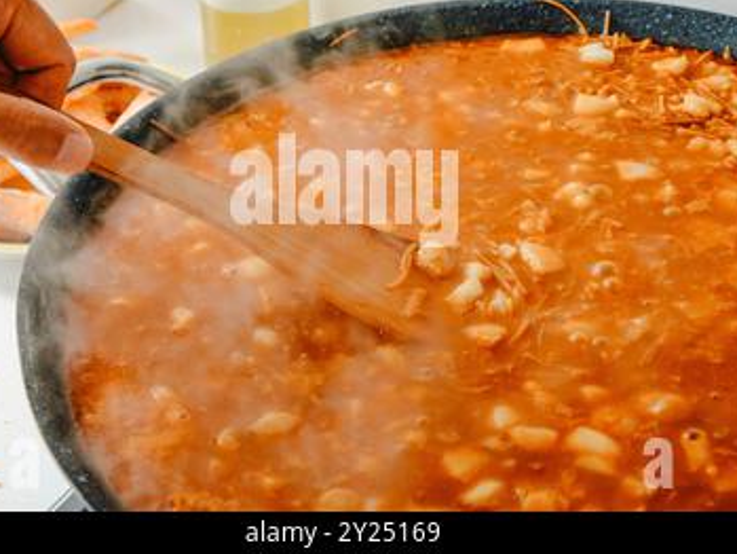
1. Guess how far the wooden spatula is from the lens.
0.789 meters
